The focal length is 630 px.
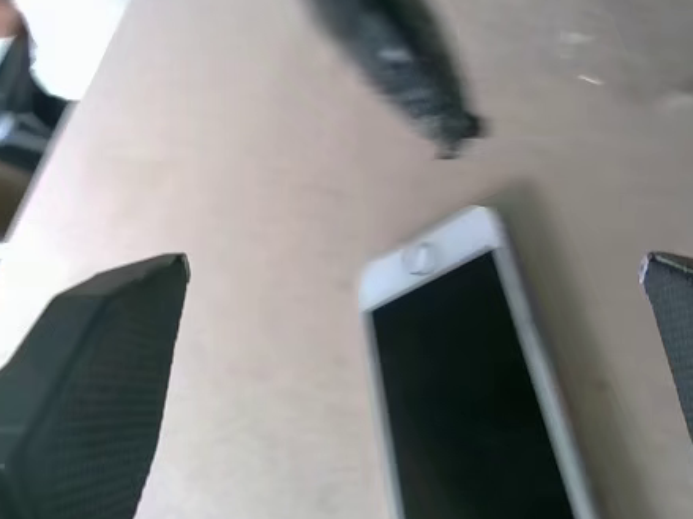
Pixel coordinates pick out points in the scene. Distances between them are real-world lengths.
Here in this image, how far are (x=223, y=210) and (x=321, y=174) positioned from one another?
0.06 metres

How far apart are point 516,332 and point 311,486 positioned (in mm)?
89

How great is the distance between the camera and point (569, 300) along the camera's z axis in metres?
0.17

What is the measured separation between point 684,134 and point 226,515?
193 mm

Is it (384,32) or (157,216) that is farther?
(157,216)

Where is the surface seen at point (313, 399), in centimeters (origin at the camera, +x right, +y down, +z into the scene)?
(-1.1, 4.9, 21.8)

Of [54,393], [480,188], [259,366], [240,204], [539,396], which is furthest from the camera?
[240,204]

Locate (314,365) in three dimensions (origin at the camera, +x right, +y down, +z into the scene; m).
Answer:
(-0.011, 0.037, 0.222)

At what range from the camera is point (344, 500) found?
201 mm

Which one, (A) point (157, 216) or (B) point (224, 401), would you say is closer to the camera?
(B) point (224, 401)

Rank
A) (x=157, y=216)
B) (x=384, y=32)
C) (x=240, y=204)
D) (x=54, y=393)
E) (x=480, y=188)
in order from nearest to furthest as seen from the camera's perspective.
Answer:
(x=54, y=393), (x=384, y=32), (x=480, y=188), (x=240, y=204), (x=157, y=216)

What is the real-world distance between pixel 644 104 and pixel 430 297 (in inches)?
3.29

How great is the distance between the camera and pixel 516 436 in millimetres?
162

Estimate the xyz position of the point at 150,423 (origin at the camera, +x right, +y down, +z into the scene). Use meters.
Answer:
(-0.025, 0.021, 0.082)

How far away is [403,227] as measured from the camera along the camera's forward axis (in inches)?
8.58

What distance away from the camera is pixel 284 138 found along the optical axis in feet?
0.90

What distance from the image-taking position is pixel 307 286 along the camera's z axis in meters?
0.24

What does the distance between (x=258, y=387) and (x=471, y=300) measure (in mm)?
94

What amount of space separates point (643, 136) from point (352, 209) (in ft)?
0.34

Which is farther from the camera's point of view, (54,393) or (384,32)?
(384,32)

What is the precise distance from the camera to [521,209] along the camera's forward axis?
189 mm

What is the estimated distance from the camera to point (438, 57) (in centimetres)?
14.2

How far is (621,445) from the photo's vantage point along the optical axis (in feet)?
0.49
